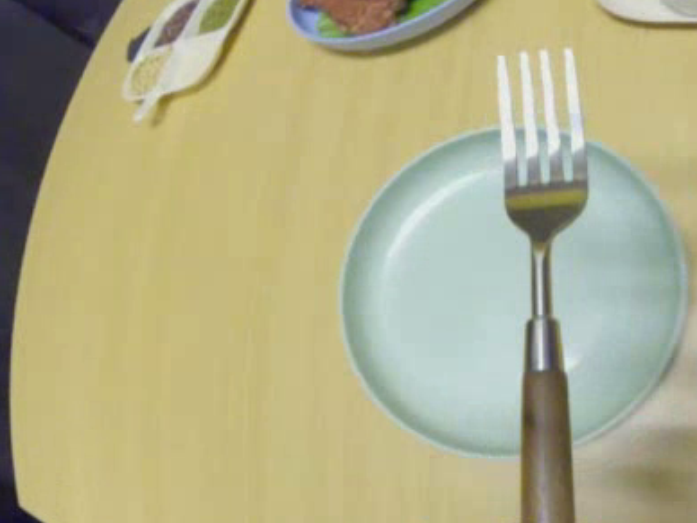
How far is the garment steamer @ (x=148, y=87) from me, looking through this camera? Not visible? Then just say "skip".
skip
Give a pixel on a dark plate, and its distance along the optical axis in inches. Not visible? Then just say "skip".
skip
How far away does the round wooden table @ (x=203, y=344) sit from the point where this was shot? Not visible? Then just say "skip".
about 17.6 in
